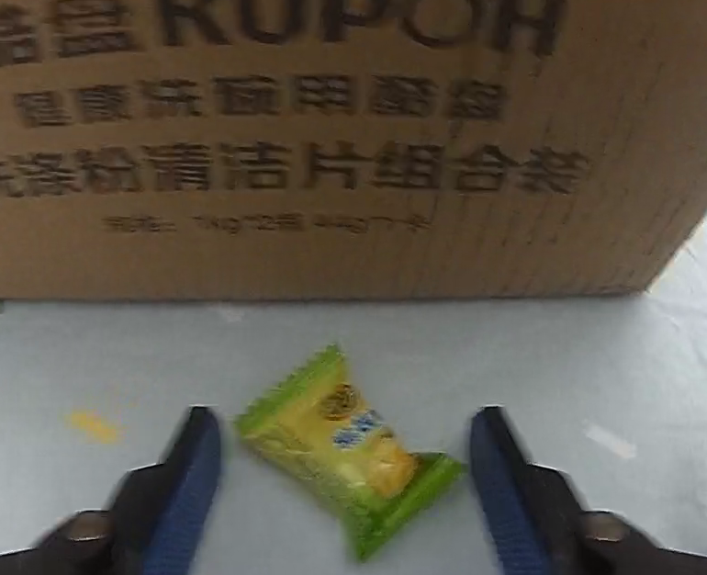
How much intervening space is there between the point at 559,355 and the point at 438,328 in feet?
0.114

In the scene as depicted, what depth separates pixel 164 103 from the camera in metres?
0.092

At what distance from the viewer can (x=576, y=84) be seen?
0.298ft

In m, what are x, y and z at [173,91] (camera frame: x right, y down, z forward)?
(-0.031, -0.034, 0.090)

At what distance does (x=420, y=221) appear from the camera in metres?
0.123

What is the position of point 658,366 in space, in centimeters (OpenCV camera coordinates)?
(8.8, 2.3, 14.5)

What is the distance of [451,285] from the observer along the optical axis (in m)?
0.146

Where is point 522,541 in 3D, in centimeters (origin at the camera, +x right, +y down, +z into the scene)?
(2.8, 4.2, 8.4)

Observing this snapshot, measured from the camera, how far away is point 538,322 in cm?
15.3

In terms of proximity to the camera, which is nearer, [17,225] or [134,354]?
[17,225]

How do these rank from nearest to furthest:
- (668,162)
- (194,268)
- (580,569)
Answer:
(580,569) < (668,162) < (194,268)

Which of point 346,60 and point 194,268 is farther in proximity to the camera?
point 194,268

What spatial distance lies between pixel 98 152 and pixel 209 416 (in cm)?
5.9

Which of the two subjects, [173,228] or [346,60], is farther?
[173,228]

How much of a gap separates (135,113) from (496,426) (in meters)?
0.092

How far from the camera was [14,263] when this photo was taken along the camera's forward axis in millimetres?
130

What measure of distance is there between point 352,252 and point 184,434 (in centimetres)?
5.6

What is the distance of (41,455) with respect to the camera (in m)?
0.124

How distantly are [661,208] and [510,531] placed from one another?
0.272 ft

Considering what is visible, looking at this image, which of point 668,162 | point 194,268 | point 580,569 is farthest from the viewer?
point 194,268

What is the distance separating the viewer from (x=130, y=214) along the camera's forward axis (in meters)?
0.117

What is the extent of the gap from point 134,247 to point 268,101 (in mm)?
55

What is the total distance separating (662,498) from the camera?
12.3cm
